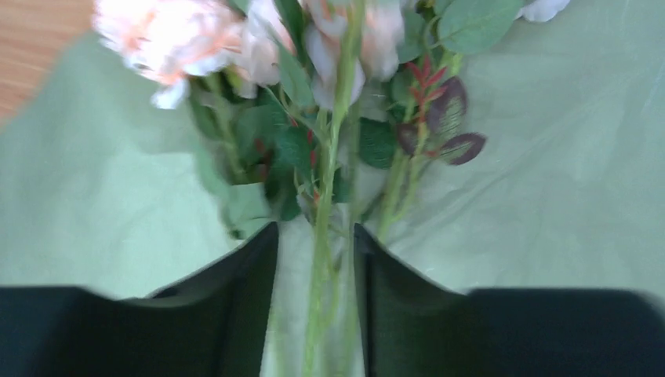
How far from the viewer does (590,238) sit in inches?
9.24

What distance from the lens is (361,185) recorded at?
24.3 cm

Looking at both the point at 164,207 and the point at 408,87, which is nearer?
the point at 408,87

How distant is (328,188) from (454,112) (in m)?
0.089

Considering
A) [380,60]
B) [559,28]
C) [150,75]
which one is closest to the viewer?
[380,60]

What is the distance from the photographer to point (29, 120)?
0.865 feet

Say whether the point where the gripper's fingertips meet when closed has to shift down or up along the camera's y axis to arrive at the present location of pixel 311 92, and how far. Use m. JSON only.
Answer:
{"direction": "up", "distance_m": 0.067}

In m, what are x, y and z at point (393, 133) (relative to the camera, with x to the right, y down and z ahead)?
(0.043, -0.036, 0.226)

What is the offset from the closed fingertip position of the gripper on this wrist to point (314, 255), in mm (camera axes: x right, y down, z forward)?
(-5, 29, 87)

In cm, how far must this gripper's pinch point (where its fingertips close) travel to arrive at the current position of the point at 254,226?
8.3

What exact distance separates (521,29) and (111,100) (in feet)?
0.996

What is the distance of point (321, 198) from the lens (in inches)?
7.88

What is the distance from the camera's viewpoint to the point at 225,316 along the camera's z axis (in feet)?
0.229

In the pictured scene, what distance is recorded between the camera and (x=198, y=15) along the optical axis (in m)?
0.182

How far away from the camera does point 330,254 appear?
0.248 m

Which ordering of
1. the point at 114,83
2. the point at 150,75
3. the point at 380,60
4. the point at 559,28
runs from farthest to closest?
the point at 114,83, the point at 559,28, the point at 150,75, the point at 380,60

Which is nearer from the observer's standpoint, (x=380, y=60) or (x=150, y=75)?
(x=380, y=60)

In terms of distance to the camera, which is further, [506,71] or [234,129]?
[506,71]

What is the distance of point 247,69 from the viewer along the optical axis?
18.5 centimetres

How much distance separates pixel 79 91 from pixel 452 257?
12.19 inches

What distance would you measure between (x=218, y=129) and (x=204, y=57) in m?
0.042

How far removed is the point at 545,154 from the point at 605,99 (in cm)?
5.3

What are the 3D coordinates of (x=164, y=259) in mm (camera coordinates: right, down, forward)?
(-127, 56, 258)

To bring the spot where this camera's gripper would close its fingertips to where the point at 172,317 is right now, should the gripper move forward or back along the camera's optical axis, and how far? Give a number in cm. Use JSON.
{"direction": "back", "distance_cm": 10.2}

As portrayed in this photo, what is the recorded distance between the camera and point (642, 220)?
23.1cm

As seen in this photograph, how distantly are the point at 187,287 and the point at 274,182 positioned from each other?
0.147 metres

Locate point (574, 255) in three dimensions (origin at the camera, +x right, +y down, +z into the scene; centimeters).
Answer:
(17.3, 4.9, 23.6)
